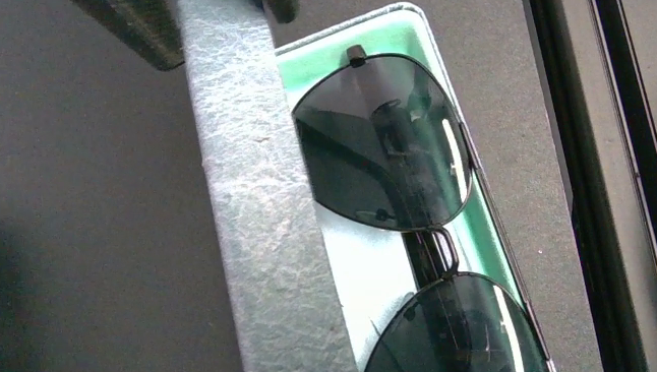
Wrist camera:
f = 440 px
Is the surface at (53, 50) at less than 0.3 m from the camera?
yes
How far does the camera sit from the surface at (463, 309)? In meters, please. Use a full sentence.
Along the camera's viewing axis, the surface at (463, 309) is 0.114 m out.
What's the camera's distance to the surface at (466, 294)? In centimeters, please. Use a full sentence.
Along the camera's viewing axis, the surface at (466, 294) is 11.5 cm out.
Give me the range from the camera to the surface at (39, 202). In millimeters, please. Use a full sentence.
The depth of the surface at (39, 202) is 185 mm.
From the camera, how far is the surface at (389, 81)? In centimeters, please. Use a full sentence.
From the viewpoint of this photo, the surface at (389, 81) is 12.8 cm away.
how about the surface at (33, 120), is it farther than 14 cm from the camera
yes
